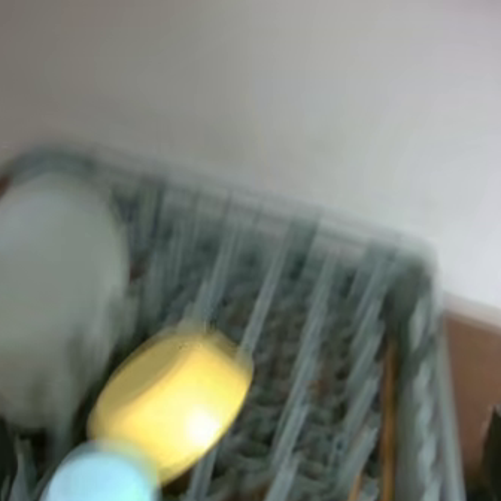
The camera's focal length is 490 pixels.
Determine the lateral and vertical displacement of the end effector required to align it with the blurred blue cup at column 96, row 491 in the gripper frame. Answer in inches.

left 3.2 inches; down 5.6 inches

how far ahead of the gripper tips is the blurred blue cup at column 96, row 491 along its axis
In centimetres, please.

10.3 centimetres

